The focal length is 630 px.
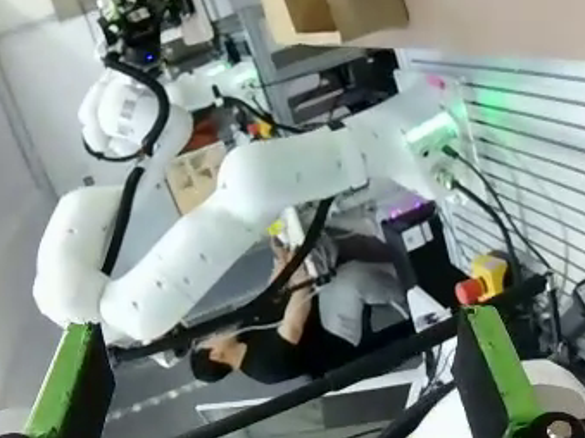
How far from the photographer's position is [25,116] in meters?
5.727

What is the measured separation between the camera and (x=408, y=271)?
8.022 ft

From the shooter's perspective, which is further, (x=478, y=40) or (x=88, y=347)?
(x=478, y=40)

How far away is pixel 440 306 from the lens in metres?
1.127

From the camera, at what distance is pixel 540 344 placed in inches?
32.47

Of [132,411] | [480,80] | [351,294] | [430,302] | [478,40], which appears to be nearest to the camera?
[478,40]

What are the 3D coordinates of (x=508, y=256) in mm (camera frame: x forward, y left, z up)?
(988, -352, -63)

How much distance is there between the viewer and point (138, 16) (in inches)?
43.96

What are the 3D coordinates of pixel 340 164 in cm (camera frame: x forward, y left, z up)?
(96.2, -7.5, 8.3)

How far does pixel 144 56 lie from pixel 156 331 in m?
0.503

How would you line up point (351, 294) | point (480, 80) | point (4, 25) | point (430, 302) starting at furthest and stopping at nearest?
1. point (4, 25)
2. point (351, 294)
3. point (430, 302)
4. point (480, 80)

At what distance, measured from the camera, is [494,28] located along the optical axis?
1.724 feet

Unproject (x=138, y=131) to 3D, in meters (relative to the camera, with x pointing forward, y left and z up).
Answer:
(1.126, 0.281, 0.159)

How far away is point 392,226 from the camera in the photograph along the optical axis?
8.094ft

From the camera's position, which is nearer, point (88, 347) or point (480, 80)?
point (88, 347)

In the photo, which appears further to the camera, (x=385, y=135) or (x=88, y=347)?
(x=385, y=135)

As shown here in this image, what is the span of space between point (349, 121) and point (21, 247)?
13.712 feet

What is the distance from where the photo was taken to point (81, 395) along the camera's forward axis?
121 millimetres

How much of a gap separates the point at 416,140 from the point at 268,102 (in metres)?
1.556

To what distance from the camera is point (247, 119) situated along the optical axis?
2.750 metres

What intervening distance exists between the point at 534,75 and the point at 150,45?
0.686 m

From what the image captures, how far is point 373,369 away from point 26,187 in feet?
17.312

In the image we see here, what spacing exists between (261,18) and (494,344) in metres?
2.441
